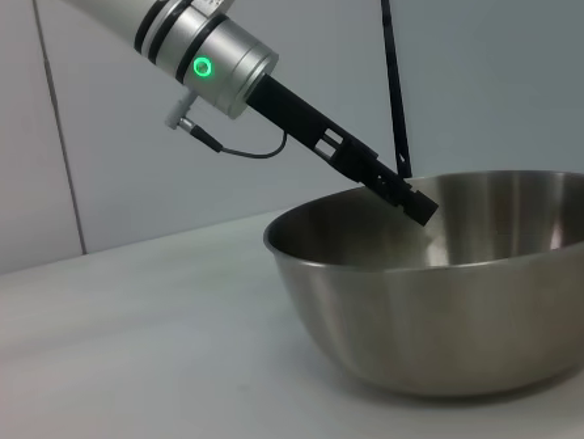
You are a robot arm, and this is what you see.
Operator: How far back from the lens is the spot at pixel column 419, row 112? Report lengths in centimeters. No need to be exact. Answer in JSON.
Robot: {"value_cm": 104}
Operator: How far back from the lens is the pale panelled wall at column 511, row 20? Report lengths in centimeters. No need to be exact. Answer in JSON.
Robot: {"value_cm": 82}
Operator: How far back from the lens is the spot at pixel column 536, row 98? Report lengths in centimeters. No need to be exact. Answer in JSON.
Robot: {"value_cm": 81}
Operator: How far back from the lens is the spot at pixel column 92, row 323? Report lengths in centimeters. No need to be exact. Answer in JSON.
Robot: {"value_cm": 69}
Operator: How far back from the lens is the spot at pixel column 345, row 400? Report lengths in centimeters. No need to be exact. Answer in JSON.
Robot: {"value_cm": 47}
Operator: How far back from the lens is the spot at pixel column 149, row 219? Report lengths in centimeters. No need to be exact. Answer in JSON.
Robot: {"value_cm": 98}
